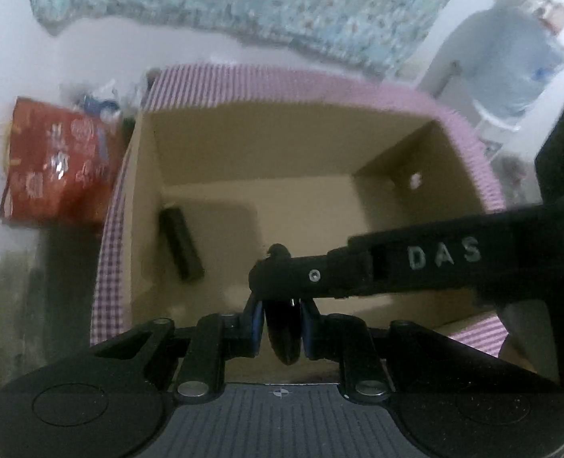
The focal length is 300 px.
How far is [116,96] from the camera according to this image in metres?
0.803

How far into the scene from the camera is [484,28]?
0.698 meters

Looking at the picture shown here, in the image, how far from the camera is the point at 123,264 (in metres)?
0.155

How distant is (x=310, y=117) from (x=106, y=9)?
817 millimetres

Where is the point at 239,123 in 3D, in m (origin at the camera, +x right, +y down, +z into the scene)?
(-0.039, -0.095, 0.258)

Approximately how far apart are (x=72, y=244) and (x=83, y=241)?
0.035m

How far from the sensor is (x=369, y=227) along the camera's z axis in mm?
330

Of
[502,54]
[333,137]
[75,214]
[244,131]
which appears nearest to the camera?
[244,131]

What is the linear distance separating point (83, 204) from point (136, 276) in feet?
1.903

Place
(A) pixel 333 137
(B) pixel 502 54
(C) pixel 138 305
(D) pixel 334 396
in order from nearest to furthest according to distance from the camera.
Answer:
(D) pixel 334 396
(C) pixel 138 305
(A) pixel 333 137
(B) pixel 502 54

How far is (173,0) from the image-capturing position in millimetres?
613

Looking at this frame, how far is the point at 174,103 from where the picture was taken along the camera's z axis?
375 millimetres

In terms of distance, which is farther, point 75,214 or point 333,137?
point 75,214

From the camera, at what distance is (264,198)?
32.4cm

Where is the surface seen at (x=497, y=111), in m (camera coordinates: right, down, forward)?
(0.753, -0.413, 0.795)

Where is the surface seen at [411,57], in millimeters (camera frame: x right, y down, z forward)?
(451, -603, 859)

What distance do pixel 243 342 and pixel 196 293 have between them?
178 millimetres

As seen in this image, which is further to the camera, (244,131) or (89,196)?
(89,196)

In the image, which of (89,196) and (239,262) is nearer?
(239,262)

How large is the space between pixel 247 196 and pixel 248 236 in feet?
0.157

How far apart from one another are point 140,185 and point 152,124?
0.231 feet

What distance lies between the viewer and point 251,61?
867 mm

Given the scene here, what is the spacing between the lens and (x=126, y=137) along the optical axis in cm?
77.0
